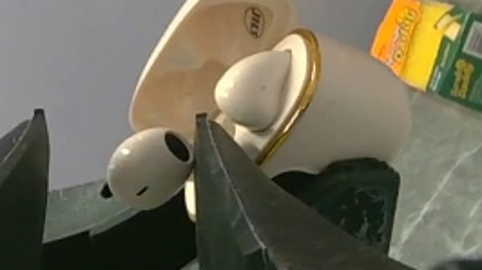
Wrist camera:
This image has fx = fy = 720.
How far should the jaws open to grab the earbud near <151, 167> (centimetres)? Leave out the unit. 2.2
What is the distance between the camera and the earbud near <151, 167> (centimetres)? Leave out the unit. 17.2
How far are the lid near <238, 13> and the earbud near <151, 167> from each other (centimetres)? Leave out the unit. 4.6
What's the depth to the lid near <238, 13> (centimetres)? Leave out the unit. 15.1
